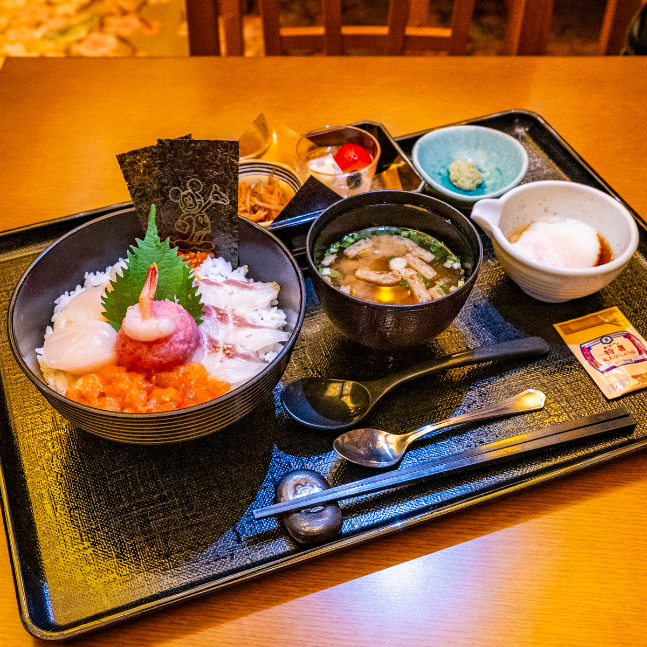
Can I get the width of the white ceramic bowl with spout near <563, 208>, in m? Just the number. 0.115
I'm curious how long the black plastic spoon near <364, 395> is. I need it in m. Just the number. 0.162
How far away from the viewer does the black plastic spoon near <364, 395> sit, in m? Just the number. 0.533
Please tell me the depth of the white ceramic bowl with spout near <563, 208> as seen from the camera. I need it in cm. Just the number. 63.3
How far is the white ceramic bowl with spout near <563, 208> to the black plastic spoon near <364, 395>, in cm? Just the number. 22.0
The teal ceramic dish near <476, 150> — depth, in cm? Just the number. 73.7
